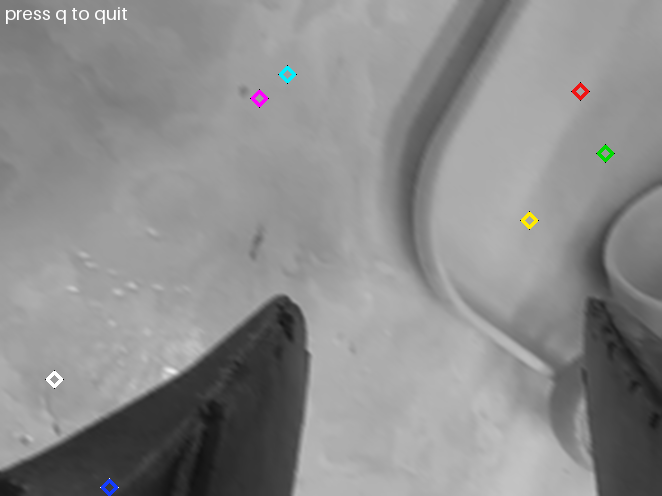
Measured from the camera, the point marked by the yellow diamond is 0.24 m away.
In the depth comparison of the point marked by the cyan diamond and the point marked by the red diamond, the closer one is the point marked by the cyan diamond.
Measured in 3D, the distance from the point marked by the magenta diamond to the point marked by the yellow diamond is 0.09 m.
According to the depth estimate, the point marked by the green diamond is 0.26 m from the camera.
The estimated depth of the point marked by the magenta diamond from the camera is 0.20 m.
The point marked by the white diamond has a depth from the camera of 0.19 m.
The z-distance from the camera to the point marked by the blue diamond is 0.08 m.
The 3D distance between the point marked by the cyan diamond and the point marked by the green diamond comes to 0.10 m.
